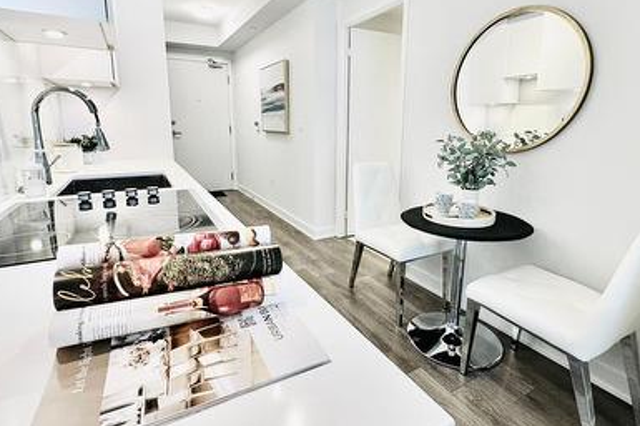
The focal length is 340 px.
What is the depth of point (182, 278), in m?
0.522
